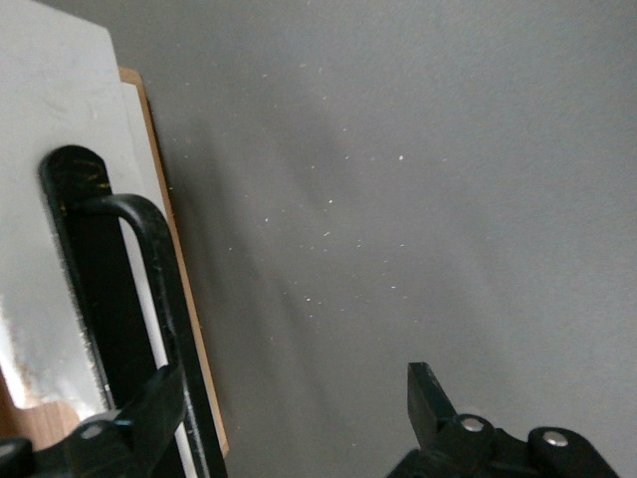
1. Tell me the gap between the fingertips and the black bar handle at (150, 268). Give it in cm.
7.9 centimeters.
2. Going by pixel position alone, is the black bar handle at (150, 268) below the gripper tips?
No.
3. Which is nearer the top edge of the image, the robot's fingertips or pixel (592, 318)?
Pixel (592, 318).
